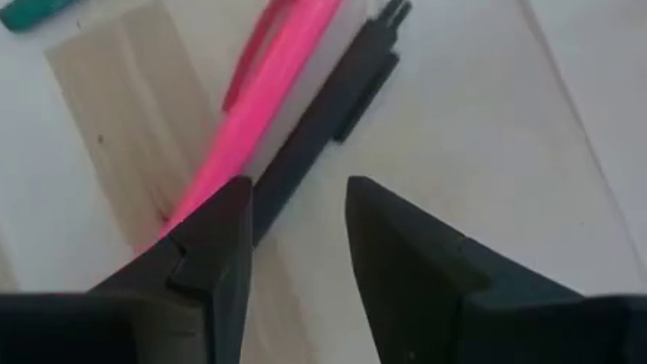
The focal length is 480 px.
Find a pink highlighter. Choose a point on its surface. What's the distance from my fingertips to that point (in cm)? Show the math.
Where the fingertips would meet: at (302, 194), depth ≈ 10.9 cm
Pink highlighter: at (305, 5), depth ≈ 12.9 cm
Forward = object depth - fingertip depth = 12.9 - 10.9 = 2.0 cm
Right of the fingertips ≈ 0.3 cm
Down from the fingertips ≈ -4.7 cm
Total distance = √(forward² + right² + down²) = √(2.0² + 0.3² + (-4.7)²) = 5.1 cm
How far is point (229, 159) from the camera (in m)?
0.134
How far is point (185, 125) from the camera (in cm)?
13.8
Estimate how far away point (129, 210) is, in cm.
13.9
